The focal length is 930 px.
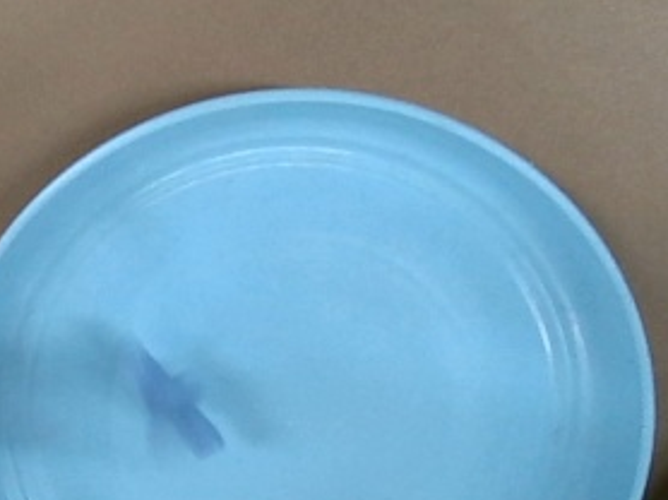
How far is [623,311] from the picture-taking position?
0.252m

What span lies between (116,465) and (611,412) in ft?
0.473

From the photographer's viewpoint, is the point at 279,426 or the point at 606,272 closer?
the point at 606,272

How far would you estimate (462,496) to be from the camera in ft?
0.935

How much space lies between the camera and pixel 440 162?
25.1 centimetres

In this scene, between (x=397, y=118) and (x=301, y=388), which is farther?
(x=301, y=388)

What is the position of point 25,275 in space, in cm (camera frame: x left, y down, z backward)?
(8.4, 0.7, -24.6)

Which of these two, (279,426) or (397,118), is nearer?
(397,118)

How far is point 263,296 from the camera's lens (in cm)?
26.7

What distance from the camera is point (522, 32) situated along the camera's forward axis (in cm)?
26.2

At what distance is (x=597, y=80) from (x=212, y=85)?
4.08 inches

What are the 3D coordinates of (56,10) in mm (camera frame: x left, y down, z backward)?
(75, -64, -250)

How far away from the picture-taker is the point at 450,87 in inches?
10.38

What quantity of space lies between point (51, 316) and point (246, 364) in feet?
0.191

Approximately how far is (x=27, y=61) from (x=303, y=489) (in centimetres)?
14.9

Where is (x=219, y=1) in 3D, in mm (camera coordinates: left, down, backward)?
(31, -66, -253)

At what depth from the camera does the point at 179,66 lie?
0.256m

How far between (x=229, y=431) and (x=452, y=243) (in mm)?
85

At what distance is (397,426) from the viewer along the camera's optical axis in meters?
0.280

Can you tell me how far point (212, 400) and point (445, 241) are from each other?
81 mm

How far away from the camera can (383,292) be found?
27.0 cm
